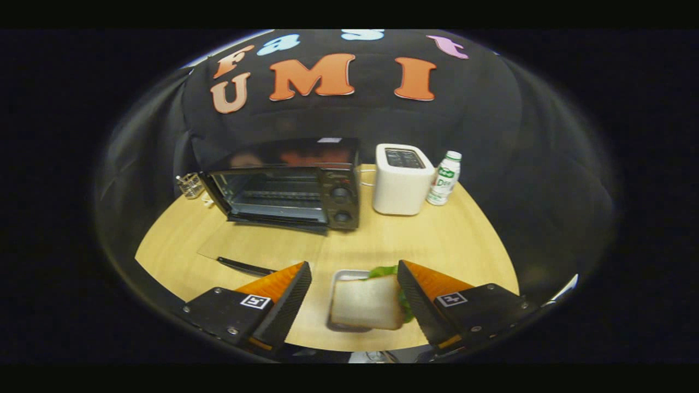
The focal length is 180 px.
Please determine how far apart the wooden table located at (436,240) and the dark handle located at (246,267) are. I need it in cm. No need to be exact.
41 centimetres.
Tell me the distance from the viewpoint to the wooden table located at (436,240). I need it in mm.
356 millimetres.
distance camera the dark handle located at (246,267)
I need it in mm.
295 millimetres.
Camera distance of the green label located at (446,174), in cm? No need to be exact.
38 centimetres.
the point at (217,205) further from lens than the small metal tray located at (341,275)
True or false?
True.
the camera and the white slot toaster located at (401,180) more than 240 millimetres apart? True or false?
True.
